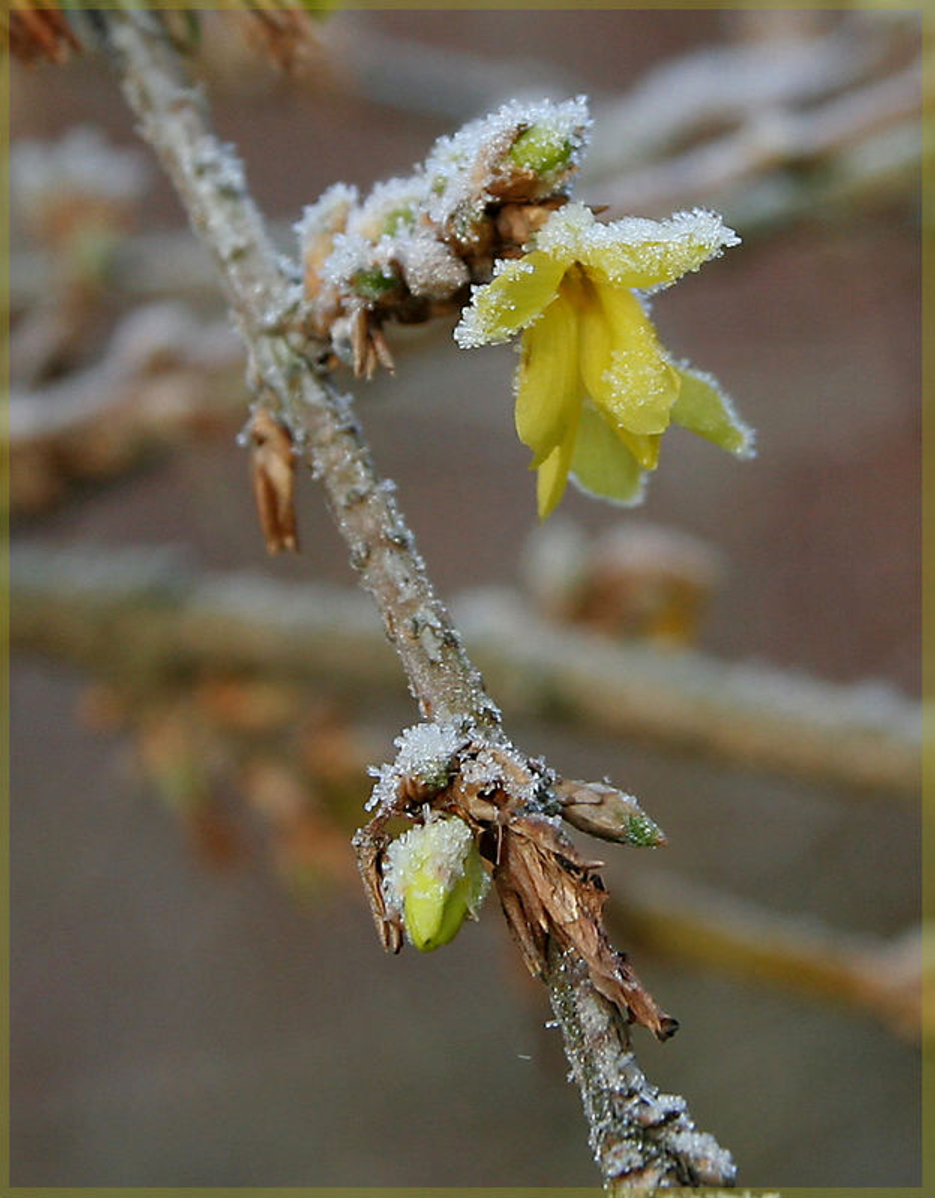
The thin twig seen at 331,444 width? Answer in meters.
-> 0.004 meters
